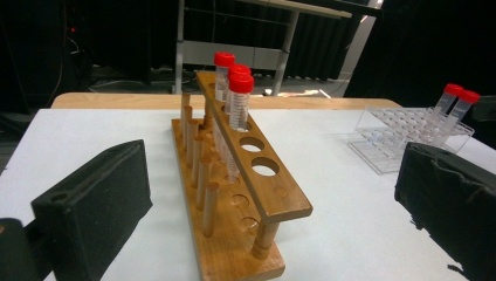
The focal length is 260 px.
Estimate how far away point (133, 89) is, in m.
1.772
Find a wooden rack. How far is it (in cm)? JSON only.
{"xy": [238, 210], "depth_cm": 24.7}
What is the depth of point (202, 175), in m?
0.212
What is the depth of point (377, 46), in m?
1.432
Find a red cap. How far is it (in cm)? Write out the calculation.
Location: (241, 81)
Opposite edges: (229, 83), (253, 83)
Size in the image = 253 − 229 = 24 px
True size ≈ 2.0 cm
Distance = focal length × true size / size in the image = 260 × 2.0 / 24 = 21.7 cm
